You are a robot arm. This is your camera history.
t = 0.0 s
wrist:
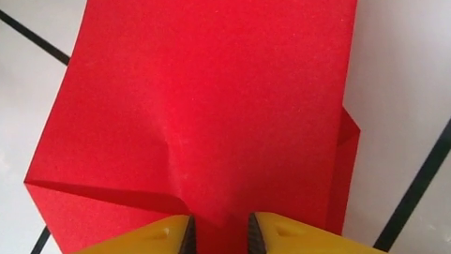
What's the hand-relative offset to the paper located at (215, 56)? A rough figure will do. left 2 millimetres / up 36 millimetres / forward 30 millimetres
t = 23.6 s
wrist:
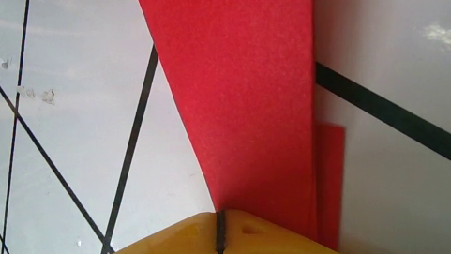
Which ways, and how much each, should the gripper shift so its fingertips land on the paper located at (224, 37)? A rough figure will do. right 0 millimetres / up 47 millimetres / forward 12 millimetres
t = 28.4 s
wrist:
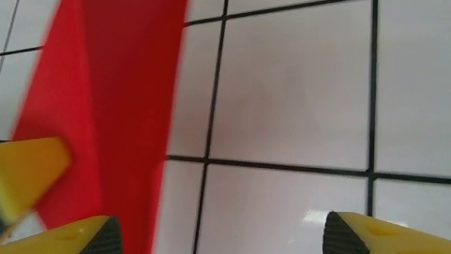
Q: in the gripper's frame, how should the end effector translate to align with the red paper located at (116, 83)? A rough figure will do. left 43 millimetres / up 8 millimetres
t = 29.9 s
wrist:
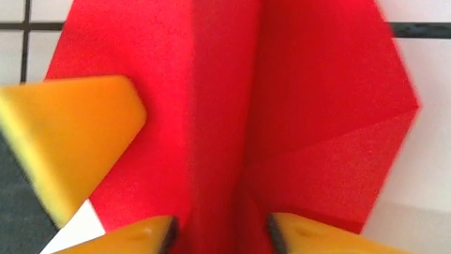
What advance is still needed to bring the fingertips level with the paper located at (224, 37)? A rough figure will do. 25 millimetres
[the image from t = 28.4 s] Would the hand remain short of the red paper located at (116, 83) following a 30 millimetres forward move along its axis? yes
